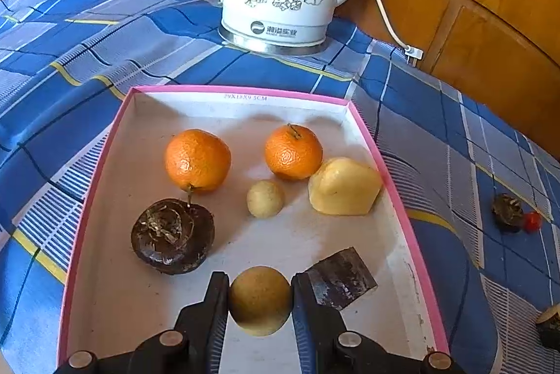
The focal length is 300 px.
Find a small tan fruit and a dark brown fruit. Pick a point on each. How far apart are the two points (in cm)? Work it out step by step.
Small tan fruit: pixel (259, 294), depth ≈ 10.7 cm
Dark brown fruit: pixel (172, 235), depth ≈ 14.9 cm
Offset across the image ≈ 4.8 cm
Depth offset = 14.9 - 10.7 = 4.2 cm
Total distance = sqrt(offset across the image^2 + depth offset^2) = sqrt(4.8^2 + 4.2^2) = 6.4 cm
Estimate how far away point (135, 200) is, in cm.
18.6
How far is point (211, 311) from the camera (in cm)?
9.1
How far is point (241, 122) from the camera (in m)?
0.247
